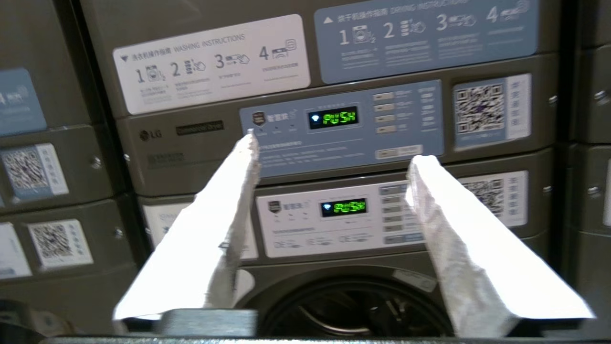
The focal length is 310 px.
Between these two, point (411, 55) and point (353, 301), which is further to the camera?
point (353, 301)

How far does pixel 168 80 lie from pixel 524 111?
1.594 ft

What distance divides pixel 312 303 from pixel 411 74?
39.9 centimetres

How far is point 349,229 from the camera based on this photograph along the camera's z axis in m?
0.467

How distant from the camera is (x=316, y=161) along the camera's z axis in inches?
17.50

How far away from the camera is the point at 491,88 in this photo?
0.405 m

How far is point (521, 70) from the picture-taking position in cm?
39.9

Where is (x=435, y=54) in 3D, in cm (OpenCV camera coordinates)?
(16.9, -15.6, 39.8)

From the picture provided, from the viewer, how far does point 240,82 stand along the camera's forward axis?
1.389ft

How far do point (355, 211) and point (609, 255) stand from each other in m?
0.380

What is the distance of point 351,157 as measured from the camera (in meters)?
0.439

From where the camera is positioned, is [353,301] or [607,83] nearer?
[607,83]

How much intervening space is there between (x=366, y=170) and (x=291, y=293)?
9.66 inches

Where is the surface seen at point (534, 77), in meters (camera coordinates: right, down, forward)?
(0.302, -0.129, 0.401)

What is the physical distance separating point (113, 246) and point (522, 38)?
2.180ft

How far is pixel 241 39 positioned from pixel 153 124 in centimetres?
17.7

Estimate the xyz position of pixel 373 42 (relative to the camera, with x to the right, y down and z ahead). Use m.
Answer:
(0.088, -0.172, 0.399)

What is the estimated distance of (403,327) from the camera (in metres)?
0.540

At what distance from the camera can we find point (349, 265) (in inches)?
19.29

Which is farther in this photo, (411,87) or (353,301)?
(353,301)

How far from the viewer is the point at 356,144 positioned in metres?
0.433
